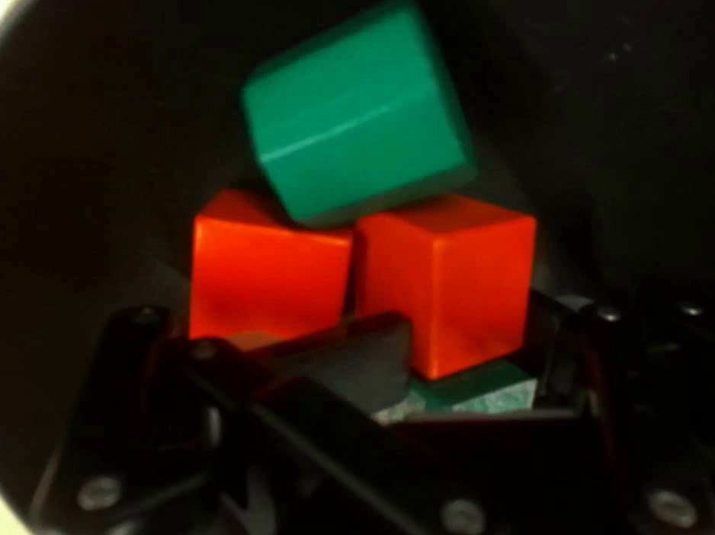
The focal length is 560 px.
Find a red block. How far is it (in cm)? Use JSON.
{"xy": [445, 248], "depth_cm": 11.4}
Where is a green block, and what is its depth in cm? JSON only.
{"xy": [360, 138], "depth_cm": 10.9}
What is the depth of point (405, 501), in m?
0.069
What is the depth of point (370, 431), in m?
0.081
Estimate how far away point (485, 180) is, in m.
0.144
